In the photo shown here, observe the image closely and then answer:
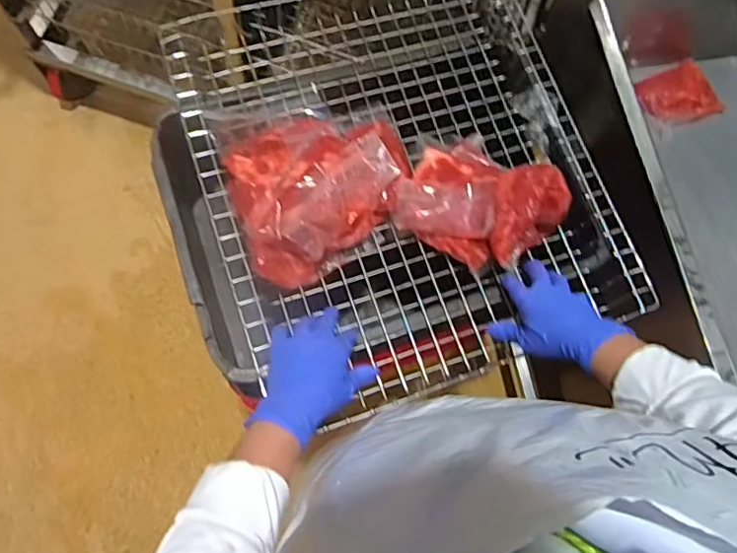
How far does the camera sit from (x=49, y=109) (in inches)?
59.46

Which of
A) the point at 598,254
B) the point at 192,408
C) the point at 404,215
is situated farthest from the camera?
the point at 192,408

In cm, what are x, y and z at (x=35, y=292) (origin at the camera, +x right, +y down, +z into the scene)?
(-80.7, 3.8, 141.5)

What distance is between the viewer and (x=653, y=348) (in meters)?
0.513

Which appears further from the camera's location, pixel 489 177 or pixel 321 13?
pixel 321 13

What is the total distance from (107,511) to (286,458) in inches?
39.28

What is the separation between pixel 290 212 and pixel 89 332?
3.195ft

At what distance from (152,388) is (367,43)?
3.099ft

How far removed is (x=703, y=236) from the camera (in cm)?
103.6

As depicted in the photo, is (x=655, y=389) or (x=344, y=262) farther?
(x=344, y=262)

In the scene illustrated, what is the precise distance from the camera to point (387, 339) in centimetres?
66.6

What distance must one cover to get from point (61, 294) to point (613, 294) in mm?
1256

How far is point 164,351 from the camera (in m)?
1.372

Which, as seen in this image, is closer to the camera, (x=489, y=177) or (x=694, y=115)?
(x=489, y=177)

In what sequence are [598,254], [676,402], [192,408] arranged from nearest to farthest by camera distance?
1. [676,402]
2. [598,254]
3. [192,408]

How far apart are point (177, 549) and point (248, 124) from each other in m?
0.477

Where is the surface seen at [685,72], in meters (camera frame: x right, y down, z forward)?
(0.579, -0.373, 1.072)

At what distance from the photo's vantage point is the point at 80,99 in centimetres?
150.2

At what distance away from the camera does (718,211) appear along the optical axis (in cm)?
104.7

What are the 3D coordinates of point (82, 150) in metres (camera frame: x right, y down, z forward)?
(-0.729, -0.322, 1.494)

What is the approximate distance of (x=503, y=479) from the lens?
0.243 meters

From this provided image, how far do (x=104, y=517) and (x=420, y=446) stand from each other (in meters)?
1.192

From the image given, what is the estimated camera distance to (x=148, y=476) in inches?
51.17
